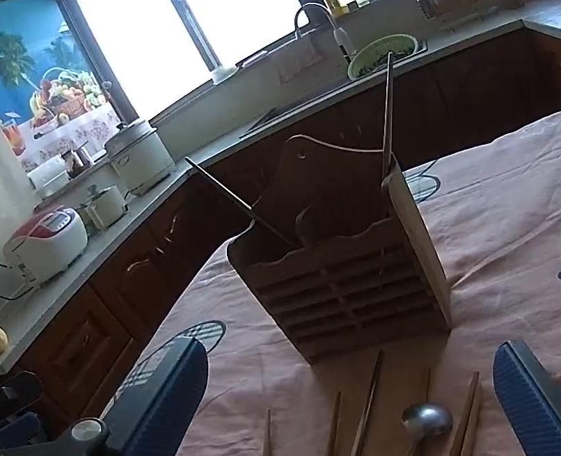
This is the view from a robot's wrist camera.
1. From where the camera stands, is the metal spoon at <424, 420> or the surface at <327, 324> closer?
the metal spoon at <424, 420>
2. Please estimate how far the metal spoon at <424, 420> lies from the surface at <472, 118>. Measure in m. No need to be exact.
about 1.3 m
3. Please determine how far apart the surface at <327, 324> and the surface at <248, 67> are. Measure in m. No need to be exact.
about 1.9 m
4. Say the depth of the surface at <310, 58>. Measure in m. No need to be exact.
about 1.9 m
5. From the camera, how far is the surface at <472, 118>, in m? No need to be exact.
about 1.3 m
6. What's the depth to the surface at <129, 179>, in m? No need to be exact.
about 1.9 m
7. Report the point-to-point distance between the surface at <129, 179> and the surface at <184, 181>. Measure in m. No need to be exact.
about 0.3 m
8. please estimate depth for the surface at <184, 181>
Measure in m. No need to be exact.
about 1.8 m
